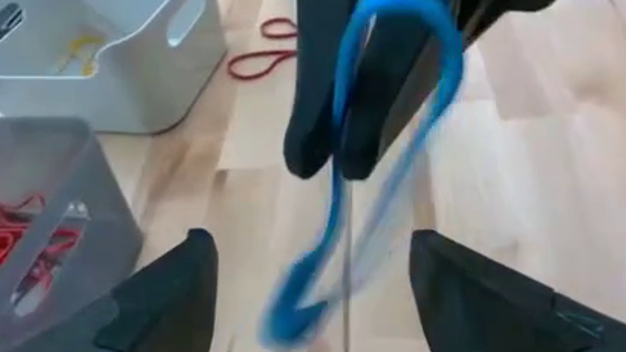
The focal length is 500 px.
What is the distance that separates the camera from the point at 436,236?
0.11 meters

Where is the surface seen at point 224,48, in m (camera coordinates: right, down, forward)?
(-0.075, -0.107, 0.407)

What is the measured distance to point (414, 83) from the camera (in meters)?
0.09

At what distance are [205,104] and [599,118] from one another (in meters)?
0.26

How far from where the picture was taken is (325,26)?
0.08m

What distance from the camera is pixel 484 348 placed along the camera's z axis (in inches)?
3.13

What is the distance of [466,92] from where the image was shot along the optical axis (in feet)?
1.07

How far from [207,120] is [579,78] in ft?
0.80

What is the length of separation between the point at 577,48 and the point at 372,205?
0.597 ft

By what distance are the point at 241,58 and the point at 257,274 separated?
0.21 m

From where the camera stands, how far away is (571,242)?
24.2cm

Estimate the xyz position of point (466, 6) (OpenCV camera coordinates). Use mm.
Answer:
(32, -36, 106)

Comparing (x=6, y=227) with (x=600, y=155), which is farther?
(x=6, y=227)

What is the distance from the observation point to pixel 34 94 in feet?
1.14

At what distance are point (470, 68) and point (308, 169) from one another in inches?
11.41

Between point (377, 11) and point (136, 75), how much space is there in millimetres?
270

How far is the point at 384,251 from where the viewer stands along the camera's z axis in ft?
0.84

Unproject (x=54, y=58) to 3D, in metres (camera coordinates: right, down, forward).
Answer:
(-0.244, -0.111, 0.445)

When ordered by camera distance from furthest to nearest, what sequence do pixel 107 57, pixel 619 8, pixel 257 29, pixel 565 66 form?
pixel 257 29 → pixel 619 8 → pixel 565 66 → pixel 107 57

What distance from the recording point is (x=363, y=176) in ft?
0.28

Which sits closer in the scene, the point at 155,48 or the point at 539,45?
the point at 155,48

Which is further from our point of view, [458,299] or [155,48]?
[155,48]

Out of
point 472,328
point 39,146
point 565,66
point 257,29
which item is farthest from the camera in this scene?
point 257,29
